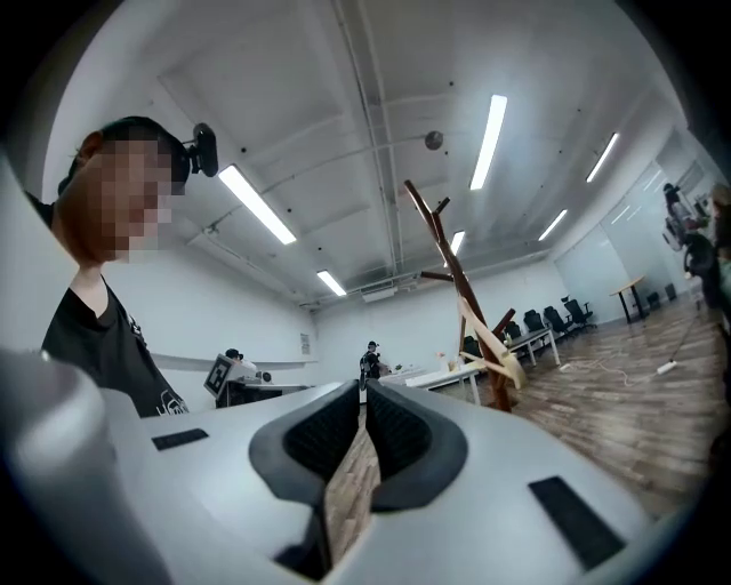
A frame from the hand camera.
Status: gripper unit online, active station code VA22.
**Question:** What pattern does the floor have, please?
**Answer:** Wood-grain planks

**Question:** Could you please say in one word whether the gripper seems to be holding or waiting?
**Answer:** Waiting

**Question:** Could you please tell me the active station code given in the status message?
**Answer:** The active station code is VA22.

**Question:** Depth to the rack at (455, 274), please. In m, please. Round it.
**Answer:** 0.4

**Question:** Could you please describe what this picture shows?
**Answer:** A wide fisheye view from a gripper shows a person in a black shirt with a blurred face on the left, a brown wooden stand with angled pegs, and a bright room with tables, office chairs and a few other people.

